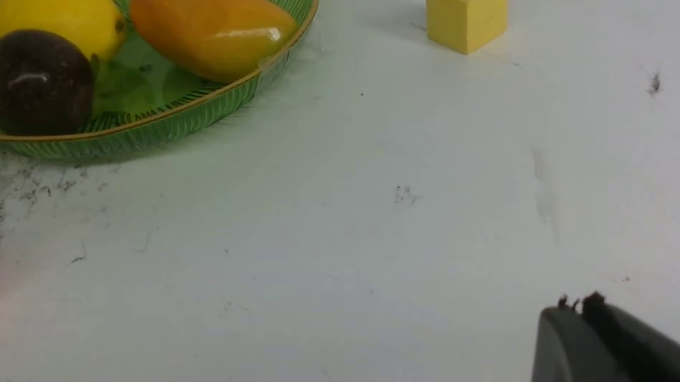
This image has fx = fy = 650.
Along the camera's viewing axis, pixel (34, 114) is 33.9 centimeters out.
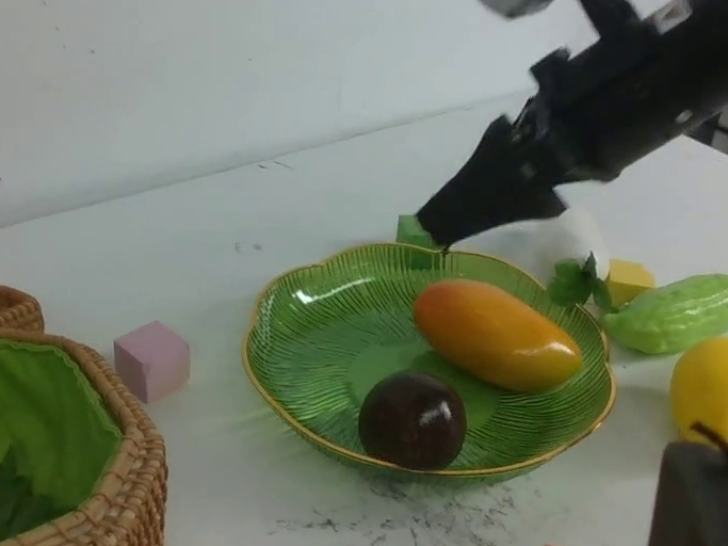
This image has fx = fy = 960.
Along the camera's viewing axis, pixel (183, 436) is 59.2 centimeters out.
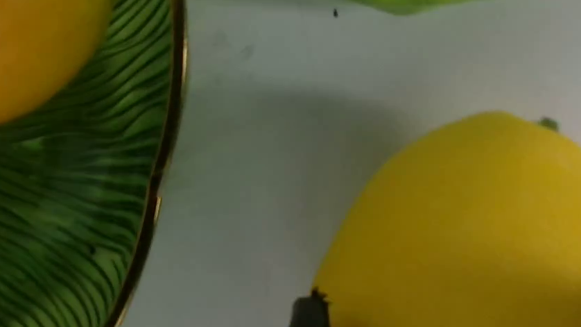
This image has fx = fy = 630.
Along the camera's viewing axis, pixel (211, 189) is 18.7 centimeters out.
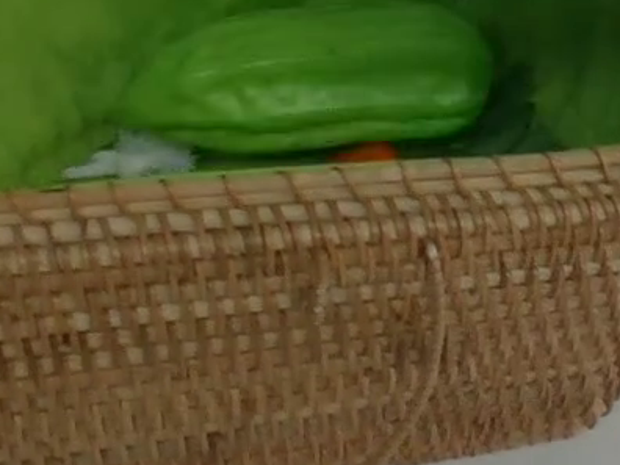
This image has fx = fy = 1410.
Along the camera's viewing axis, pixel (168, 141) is 50.4 centimeters out.
